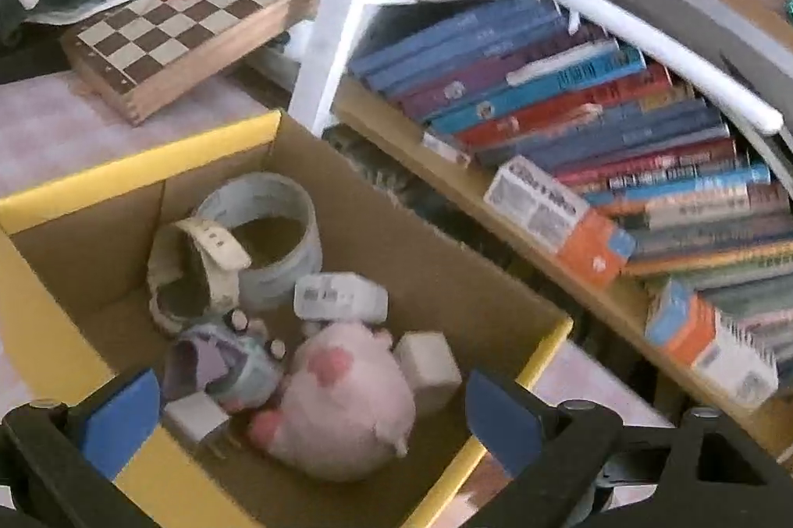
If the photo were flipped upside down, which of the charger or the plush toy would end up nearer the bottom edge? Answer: the charger
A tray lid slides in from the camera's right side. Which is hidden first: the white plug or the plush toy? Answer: the plush toy
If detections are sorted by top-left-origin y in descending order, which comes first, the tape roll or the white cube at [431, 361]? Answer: the white cube
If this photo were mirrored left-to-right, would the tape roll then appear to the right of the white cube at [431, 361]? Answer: yes
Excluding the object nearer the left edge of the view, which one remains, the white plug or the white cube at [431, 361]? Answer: the white cube
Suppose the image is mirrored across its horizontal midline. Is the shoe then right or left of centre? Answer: left
